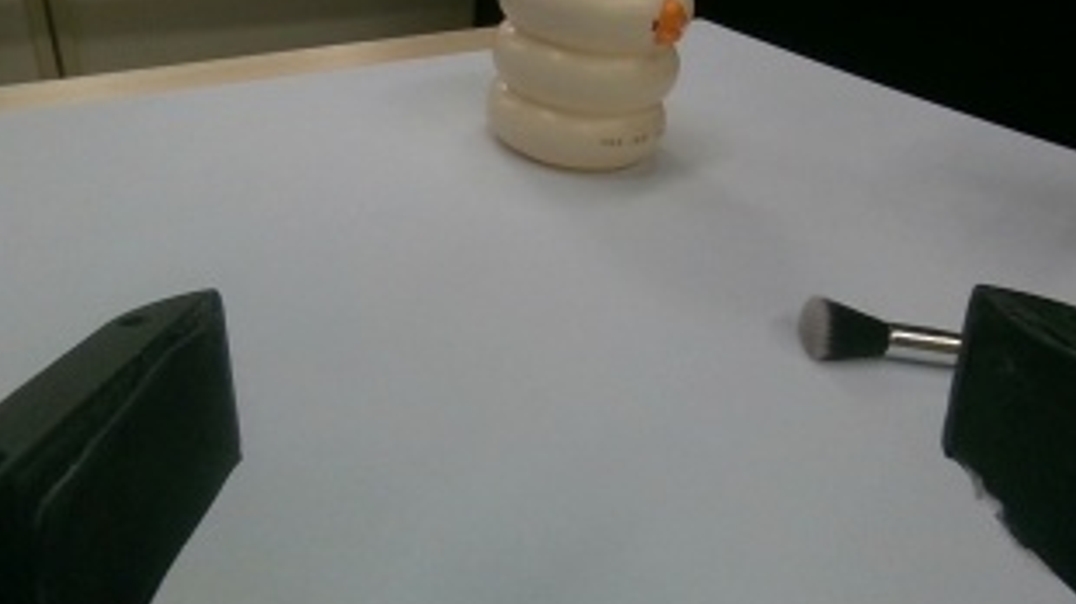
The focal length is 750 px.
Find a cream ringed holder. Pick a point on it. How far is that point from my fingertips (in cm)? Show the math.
Where the fingertips would meet: at (582, 311), depth ≈ 11.2 cm
Cream ringed holder: at (584, 60), depth ≈ 36.9 cm
Ahead = object depth − fingertip depth = 36.9 − 11.2 = 25.7 cm
Right of the fingertips ≈ 2.6 cm
Down from the fingertips ≈ -10.8 cm
Total distance = √(ahead² + right² + down²) = √(25.7² + 2.6² + (-10.8)²) = 28.0 cm
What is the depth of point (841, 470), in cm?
23.9
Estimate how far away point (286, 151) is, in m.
0.383
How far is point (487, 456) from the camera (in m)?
0.227
